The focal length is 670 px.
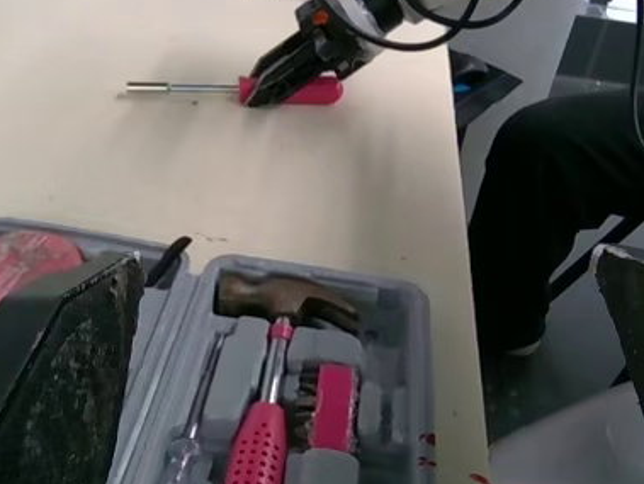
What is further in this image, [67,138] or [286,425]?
[67,138]

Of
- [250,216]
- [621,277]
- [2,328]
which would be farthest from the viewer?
[250,216]

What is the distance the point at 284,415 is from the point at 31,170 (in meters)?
0.246

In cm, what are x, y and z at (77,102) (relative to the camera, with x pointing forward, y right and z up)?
(49.2, -18.5, 10.5)

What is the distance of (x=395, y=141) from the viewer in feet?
1.619

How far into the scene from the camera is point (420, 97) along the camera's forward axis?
0.551 metres

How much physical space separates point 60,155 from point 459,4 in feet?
0.982

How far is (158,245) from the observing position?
1.162 feet

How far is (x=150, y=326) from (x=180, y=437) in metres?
0.061

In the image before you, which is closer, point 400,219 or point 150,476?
point 150,476

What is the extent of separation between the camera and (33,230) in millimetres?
354

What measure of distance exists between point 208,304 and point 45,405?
26.1 centimetres

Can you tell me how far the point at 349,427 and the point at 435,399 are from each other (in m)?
0.054

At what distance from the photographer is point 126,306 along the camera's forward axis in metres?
0.097

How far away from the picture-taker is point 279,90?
1.679ft

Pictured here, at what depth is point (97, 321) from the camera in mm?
83

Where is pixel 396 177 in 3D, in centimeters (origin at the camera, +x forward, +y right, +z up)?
(45.9, 5.1, 4.4)

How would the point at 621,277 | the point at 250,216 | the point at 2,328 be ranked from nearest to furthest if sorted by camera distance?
the point at 2,328 < the point at 621,277 < the point at 250,216

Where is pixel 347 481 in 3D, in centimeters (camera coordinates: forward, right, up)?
(26.1, 1.0, -9.2)

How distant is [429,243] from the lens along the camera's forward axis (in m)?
0.409

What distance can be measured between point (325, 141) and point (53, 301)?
16.52 inches

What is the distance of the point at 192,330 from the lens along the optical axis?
312 mm

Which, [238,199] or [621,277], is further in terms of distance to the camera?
[238,199]
